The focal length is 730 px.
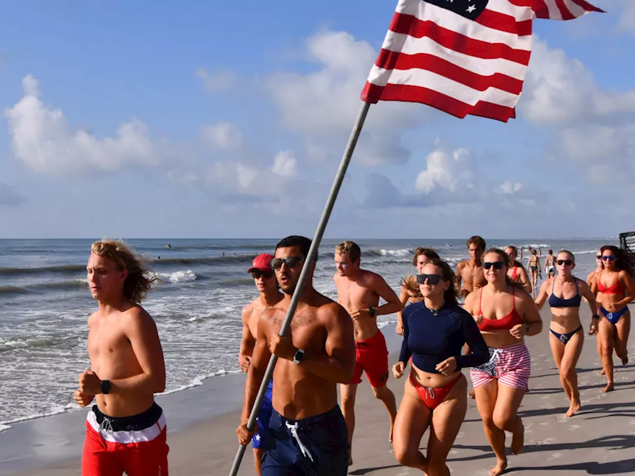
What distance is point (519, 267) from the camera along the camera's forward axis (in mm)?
10737

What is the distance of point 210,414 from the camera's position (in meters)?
8.72

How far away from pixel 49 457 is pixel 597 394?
6.18 m

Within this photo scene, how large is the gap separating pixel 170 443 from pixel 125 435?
3.96 meters

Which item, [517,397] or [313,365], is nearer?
[313,365]

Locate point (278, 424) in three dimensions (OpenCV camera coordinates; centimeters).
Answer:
(-19, 92, 361)

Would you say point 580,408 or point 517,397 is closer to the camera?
point 517,397

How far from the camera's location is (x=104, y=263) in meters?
3.83

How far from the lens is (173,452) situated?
281 inches

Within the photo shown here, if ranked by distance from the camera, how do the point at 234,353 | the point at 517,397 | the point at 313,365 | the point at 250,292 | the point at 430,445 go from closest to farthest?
the point at 313,365, the point at 430,445, the point at 517,397, the point at 234,353, the point at 250,292

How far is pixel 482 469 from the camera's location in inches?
235

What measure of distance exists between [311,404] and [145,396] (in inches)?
34.0

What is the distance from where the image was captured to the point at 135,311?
373cm

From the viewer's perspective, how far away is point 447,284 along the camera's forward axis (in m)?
5.15

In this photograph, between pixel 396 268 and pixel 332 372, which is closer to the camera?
pixel 332 372

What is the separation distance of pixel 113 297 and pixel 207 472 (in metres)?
3.14

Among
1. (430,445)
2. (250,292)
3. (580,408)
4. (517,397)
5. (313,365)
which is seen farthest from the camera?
(250,292)

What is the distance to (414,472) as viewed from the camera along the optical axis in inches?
239

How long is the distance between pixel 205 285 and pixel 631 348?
73.4 ft

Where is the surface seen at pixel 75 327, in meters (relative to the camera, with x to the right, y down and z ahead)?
(-5.57, 2.07, 17.00)

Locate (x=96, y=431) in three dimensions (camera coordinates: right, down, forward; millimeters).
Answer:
(-1120, 979, 3731)

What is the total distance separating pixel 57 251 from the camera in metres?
65.6

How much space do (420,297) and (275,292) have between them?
8.56ft
